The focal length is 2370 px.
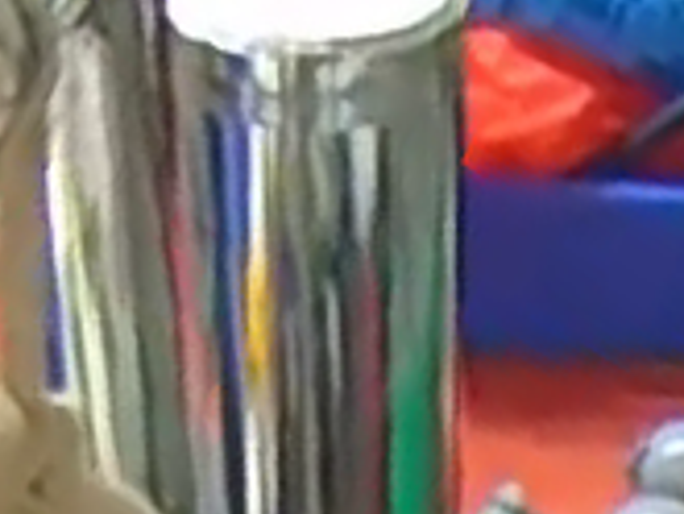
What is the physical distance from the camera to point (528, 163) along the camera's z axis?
82.8 centimetres

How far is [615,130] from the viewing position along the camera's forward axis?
845mm

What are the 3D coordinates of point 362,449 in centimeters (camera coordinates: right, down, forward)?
(0.2, 2.1, 26.4)

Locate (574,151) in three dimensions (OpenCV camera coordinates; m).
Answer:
(0.082, -0.038, 0.837)

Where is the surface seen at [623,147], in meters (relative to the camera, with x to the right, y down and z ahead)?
(0.101, -0.039, 0.847)

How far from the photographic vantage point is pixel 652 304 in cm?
96.2

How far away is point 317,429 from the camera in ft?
0.851

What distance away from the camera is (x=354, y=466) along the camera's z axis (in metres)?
0.264

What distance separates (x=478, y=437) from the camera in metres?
0.796

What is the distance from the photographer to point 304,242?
24.8 centimetres

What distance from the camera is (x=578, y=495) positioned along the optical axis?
0.779m

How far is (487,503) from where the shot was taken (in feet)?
2.475
